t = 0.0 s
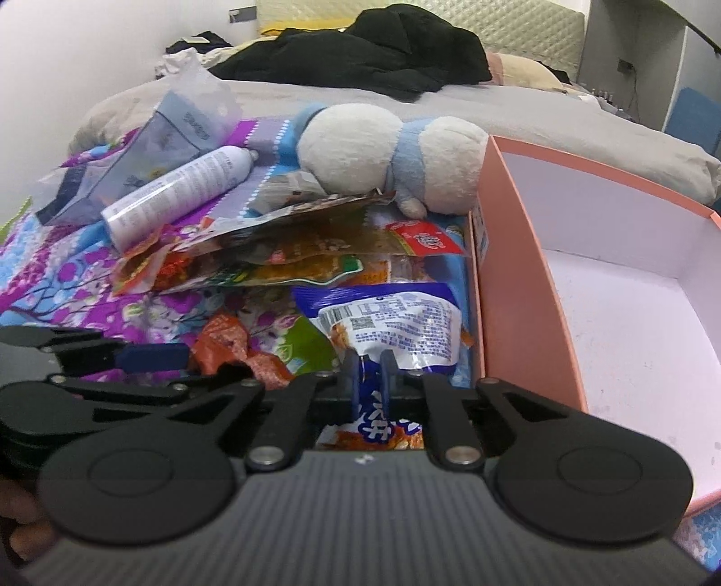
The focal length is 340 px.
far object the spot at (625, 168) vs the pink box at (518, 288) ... the spot at (625, 168)
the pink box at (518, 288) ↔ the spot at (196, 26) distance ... 89.0 inches
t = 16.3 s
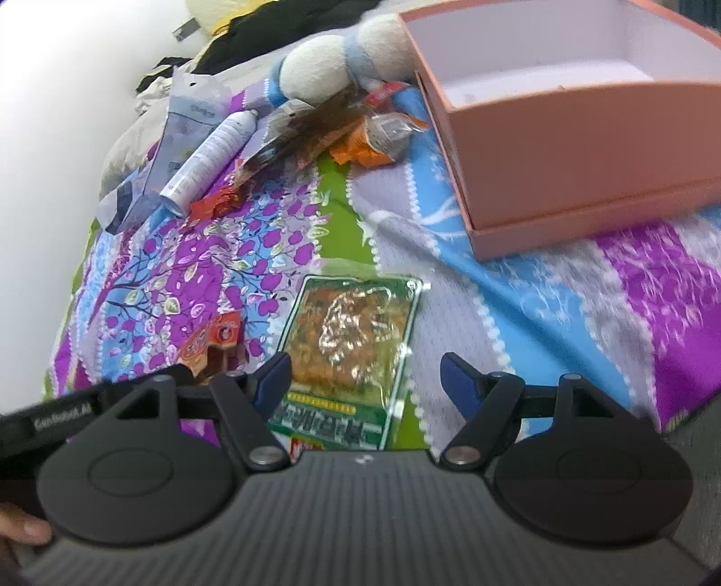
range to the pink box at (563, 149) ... 5.8 inches
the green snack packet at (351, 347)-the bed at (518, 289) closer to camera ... the bed
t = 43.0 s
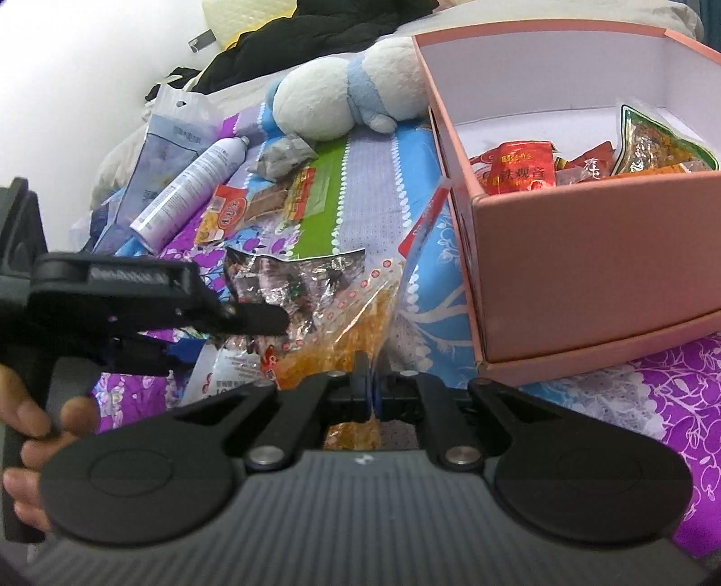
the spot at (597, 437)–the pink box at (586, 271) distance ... 2.2 inches
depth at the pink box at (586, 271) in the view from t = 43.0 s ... 3.5 inches
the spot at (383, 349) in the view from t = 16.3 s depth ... 8.3 inches
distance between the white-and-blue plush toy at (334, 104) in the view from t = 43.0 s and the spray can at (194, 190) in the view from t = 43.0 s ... 8.7 inches
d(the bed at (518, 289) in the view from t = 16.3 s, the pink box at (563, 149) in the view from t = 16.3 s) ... 3.4 inches
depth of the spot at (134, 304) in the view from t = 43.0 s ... 4.0 inches
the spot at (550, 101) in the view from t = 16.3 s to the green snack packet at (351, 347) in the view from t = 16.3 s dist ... 7.4 inches
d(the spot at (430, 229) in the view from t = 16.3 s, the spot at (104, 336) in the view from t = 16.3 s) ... 15.5 inches
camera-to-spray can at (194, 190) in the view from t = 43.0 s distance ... 16.0 inches
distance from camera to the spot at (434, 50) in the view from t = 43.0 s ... 11.0 inches
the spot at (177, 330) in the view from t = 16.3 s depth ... 12.0 inches
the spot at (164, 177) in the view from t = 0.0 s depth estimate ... 13.1 inches
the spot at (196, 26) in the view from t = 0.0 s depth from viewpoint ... 55.1 inches
